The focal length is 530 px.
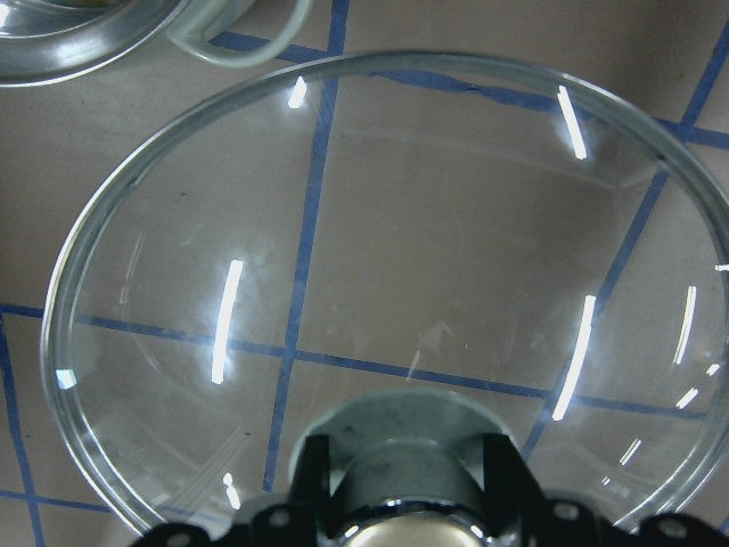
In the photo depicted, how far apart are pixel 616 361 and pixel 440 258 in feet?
0.525

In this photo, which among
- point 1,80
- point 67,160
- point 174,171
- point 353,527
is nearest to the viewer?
point 353,527

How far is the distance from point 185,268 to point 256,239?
5.6cm

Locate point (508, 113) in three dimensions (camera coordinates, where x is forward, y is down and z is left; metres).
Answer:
(0.355, -0.106, -0.092)

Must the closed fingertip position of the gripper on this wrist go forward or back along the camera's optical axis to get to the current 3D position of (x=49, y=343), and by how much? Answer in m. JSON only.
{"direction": "forward", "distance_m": 0.021}

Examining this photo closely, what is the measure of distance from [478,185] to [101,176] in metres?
0.268

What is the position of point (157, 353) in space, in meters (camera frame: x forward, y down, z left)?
(0.412, 0.066, 0.167)

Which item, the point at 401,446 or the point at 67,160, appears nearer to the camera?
the point at 401,446

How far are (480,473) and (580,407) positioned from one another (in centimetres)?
32.0

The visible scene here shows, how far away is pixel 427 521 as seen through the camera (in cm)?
12.4

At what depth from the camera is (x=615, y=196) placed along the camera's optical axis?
0.376 metres

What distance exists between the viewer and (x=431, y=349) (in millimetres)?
440

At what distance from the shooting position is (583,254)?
0.398 meters

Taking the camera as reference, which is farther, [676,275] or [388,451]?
[676,275]

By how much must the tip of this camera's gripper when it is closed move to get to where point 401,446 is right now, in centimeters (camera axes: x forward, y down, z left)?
(-1.7, -1.2, 0.3)

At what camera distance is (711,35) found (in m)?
0.320

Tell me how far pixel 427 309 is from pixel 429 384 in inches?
2.85

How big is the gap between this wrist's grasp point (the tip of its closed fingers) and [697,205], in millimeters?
133

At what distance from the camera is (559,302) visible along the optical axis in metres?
0.418

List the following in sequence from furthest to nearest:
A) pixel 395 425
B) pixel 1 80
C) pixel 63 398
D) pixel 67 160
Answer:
pixel 67 160 > pixel 1 80 > pixel 63 398 > pixel 395 425

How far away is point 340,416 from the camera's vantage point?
149mm

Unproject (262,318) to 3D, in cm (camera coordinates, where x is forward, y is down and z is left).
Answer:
(42.9, 4.0, 8.9)

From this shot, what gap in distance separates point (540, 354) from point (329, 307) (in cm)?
17.9

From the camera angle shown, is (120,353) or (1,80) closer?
(1,80)

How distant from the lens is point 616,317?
404 mm

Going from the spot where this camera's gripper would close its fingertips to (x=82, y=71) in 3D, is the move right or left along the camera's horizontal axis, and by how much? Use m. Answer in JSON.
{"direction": "left", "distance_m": 0.129}

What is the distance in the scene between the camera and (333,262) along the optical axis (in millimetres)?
408
